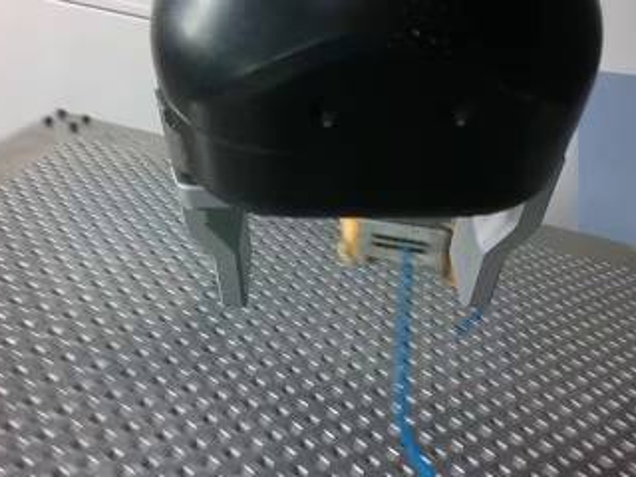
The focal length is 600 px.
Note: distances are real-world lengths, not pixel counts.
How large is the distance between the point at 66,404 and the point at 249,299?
0.161m

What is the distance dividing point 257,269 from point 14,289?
7.27 inches

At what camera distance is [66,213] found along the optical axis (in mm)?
529

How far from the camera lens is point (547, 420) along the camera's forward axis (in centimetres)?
41.3

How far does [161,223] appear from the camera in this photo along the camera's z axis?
54.5 cm

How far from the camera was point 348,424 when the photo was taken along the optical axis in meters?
0.376

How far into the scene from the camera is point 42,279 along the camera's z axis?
1.454 feet

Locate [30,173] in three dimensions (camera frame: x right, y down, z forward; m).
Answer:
(-0.276, -0.062, 0.579)

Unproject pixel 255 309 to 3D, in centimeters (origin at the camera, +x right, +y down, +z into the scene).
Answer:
(-4.8, 5.5, 46.4)

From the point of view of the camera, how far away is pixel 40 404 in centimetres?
34.4

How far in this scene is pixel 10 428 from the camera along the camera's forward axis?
328 millimetres

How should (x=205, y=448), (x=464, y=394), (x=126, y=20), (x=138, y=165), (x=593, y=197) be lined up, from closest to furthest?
(x=205, y=448) < (x=464, y=394) < (x=138, y=165) < (x=593, y=197) < (x=126, y=20)

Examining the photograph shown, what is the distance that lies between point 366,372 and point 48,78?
1049mm

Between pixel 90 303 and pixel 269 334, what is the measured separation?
130mm

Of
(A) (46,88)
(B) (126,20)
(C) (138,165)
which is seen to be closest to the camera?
(C) (138,165)

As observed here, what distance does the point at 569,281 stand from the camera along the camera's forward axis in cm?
58.9

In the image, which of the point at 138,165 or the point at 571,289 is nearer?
the point at 571,289

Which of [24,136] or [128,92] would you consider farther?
[128,92]

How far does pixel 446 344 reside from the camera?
1.526ft

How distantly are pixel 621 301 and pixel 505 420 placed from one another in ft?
0.790

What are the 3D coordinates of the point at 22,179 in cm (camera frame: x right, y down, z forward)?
(-27.7, -5.5, 56.6)

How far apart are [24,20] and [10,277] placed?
901 mm

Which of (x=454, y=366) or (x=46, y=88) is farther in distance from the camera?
(x=46, y=88)
